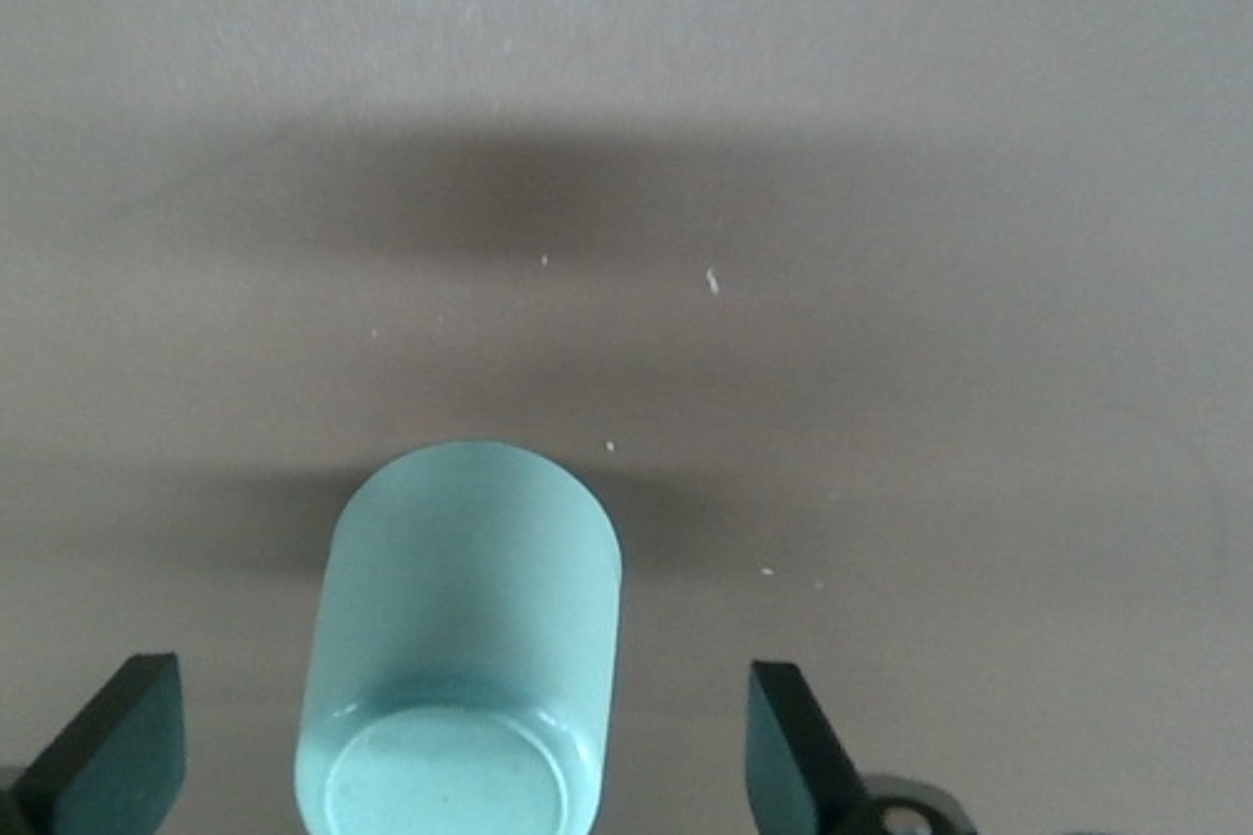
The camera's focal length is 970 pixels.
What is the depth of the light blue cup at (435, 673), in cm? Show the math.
Actual span ≈ 6.0 cm
Opposite edges: (312, 659), (611, 693)
Span in the image = √((611 - 312)² + (693 - 659)²) = 301 px
Depth = focal length × actual span / span in the image = 970 × 6.0 / 301 = 19.3 cm
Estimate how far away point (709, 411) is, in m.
0.237
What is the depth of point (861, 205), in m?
0.223
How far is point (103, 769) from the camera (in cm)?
12.2
